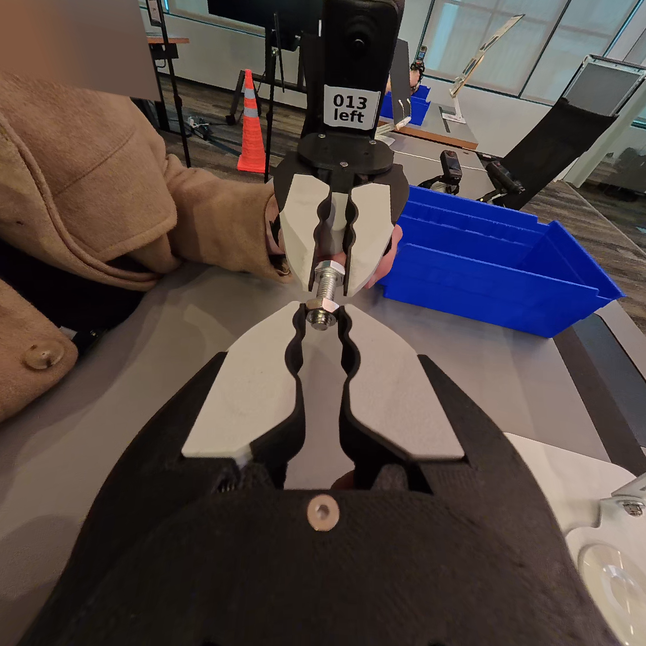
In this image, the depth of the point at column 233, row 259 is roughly 0.35 meters.
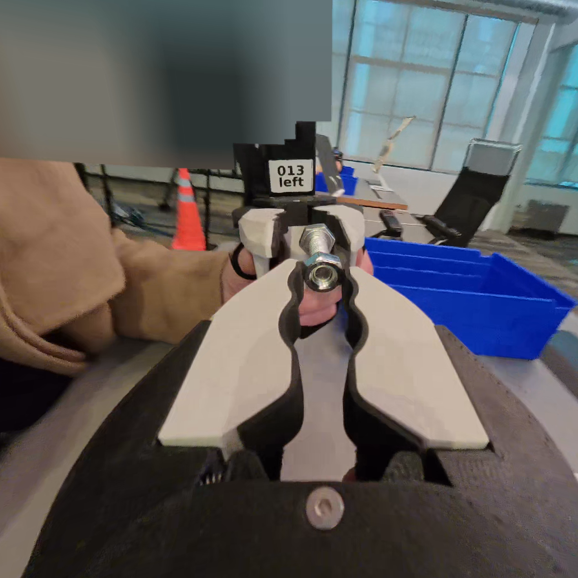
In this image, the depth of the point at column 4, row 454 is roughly 0.28 meters.
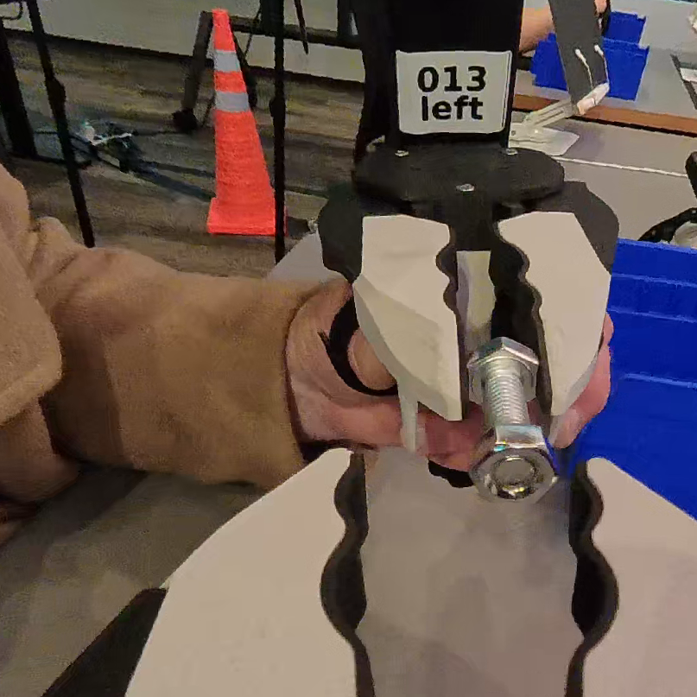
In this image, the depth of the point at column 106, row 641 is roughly 0.08 meters.
